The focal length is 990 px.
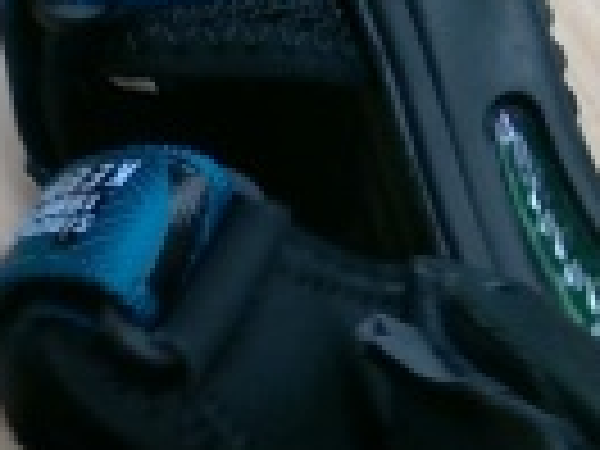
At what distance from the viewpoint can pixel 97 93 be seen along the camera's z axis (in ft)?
0.398

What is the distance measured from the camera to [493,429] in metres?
0.082

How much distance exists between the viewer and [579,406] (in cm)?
7.7

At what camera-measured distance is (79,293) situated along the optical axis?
94 mm

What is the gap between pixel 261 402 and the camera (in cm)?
9.5

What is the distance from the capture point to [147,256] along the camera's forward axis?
0.096 metres

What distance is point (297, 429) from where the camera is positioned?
95 mm

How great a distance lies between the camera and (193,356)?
0.093 m

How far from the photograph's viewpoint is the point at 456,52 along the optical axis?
0.355 feet

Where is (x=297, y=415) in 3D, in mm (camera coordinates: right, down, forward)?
(-1, 18, 96)

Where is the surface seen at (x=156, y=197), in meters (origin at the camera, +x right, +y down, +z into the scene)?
(-0.015, -0.003, 0.100)

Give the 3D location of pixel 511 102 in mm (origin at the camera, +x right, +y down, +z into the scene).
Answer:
(21, -13, 110)
